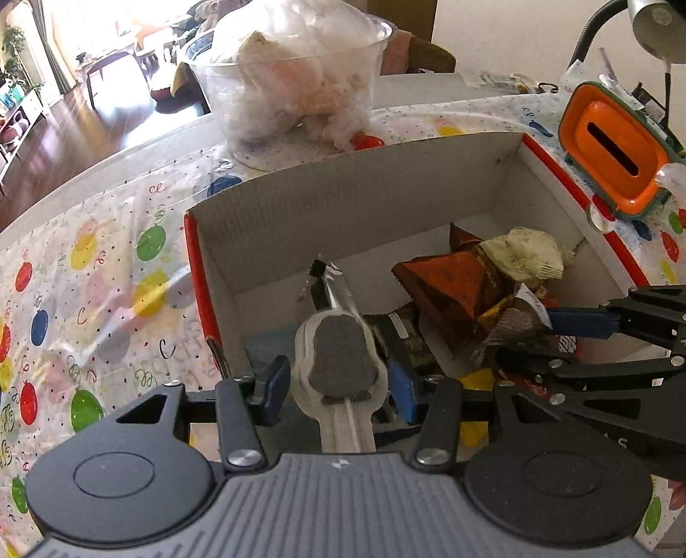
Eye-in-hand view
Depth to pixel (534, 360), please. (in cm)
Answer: 14.2 centimeters.
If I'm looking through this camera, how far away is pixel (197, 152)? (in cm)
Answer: 37.1 centimeters.
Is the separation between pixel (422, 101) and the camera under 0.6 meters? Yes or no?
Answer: Yes.
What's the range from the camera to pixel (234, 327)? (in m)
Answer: 0.212 meters.
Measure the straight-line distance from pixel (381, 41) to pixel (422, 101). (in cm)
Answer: 20.4 centimeters.
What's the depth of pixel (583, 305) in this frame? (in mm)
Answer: 222 millimeters.
